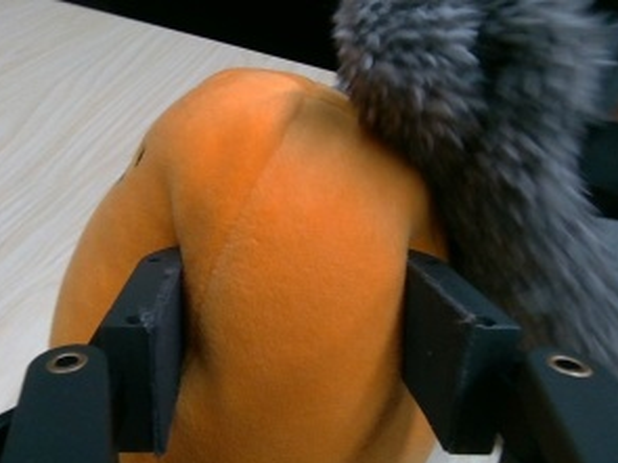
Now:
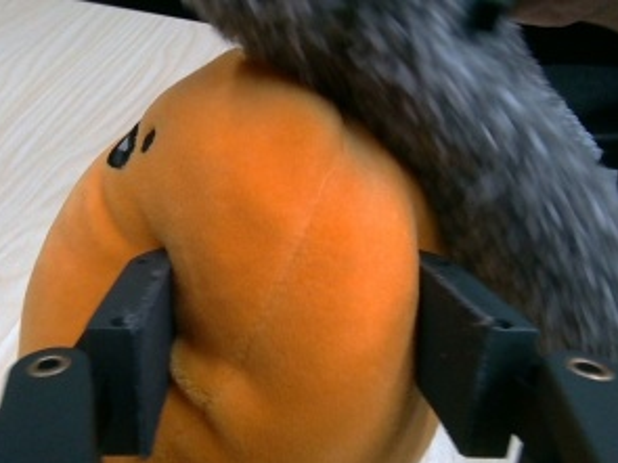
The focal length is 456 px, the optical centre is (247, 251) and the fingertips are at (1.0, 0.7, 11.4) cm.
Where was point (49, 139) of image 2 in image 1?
[110, 149]
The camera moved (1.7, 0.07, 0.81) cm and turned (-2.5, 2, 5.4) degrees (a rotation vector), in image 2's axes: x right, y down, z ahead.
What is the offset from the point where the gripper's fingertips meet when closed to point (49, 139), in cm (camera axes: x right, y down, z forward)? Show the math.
Same point in image 1: (110, 149)
Lens distortion: small
With the camera's turn undone = (110, 149) rotated by (2.5, -2, -5.4) degrees = (81, 141)
Shift in x = 81 - 49 = 32 px
Pixels from centre = 81 - 247 = -166 px
Depth = (focal length * move right - pixels from centre * move ahead) / shift = (456 * 1.7 - (-166) * 0.81) / 32 = (775.2 - (-134.46)) / 32 = 909.66 / 32 = 28.4 cm
Right of the camera = (x - centre x) * depth / focal length = (49 - 247) * 28.4 / 456 = -12.3 cm
Down from the camera = (y - centre y) * depth / focal length = (139 - 251) * 28.4 / 456 = -7.0 cm
From the fingertips = (right, down, depth) - fingertips = (-12.3, -7.0, 28.4) - (1.0, 0.7, 11.4) = (-13.3, -7.7, 17.0) cm
If I closed now, would that point be between the fingertips? no
